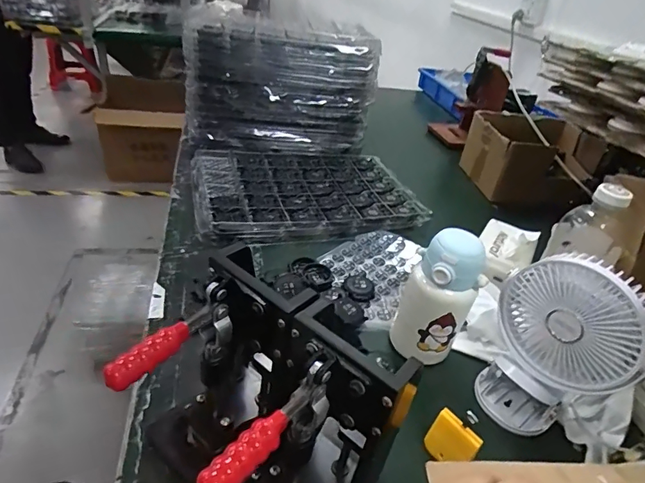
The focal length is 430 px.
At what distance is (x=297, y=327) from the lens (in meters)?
0.332

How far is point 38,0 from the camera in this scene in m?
2.082

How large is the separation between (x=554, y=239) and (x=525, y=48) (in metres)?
1.266

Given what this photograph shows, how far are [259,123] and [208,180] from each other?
0.253m

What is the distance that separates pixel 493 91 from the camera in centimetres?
127.7

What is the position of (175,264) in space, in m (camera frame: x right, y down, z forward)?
(-0.232, 0.036, 0.680)

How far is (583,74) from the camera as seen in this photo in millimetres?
776

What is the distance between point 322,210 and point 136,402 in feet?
1.566

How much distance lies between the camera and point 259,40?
3.191ft

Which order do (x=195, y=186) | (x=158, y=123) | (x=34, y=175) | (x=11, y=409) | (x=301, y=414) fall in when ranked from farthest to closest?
(x=34, y=175) → (x=158, y=123) → (x=11, y=409) → (x=195, y=186) → (x=301, y=414)

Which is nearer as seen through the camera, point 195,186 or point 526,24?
point 195,186

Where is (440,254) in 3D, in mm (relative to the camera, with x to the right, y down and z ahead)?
(136, 15, 494)

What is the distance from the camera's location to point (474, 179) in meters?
1.077

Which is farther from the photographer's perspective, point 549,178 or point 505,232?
point 549,178

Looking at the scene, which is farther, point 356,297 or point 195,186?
point 195,186

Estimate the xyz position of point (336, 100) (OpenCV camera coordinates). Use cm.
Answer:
(3.4, -34.7, 105.4)

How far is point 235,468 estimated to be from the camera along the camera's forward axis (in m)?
0.242

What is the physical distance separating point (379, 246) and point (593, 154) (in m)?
0.703

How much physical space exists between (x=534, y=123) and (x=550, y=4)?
685mm

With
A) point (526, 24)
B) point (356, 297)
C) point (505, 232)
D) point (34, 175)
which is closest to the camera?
point (356, 297)

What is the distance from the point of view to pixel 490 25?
251.2 centimetres

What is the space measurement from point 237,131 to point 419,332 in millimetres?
715

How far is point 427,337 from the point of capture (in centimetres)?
54.4
